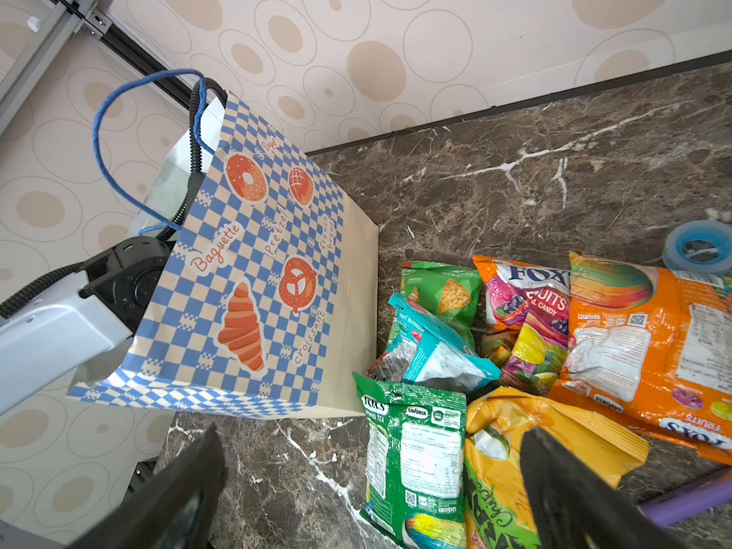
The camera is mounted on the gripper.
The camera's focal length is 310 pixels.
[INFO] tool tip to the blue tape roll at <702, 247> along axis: 0.195 metres
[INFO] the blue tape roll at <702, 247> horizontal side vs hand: right
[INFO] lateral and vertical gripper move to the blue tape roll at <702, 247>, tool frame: right by 0.302 metres / down by 0.021 metres
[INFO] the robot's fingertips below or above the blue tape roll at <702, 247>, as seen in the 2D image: below
